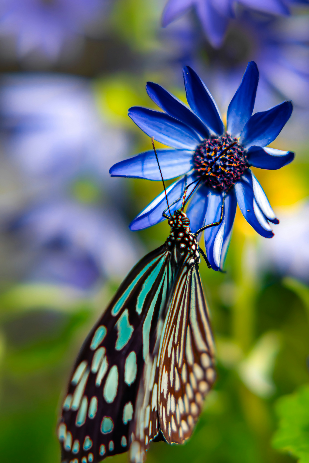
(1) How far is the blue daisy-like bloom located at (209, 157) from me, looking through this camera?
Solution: 13 centimeters
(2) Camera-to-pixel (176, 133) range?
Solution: 13 centimeters
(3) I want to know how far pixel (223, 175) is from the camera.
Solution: 12 centimeters
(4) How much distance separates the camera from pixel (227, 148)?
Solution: 12 centimeters
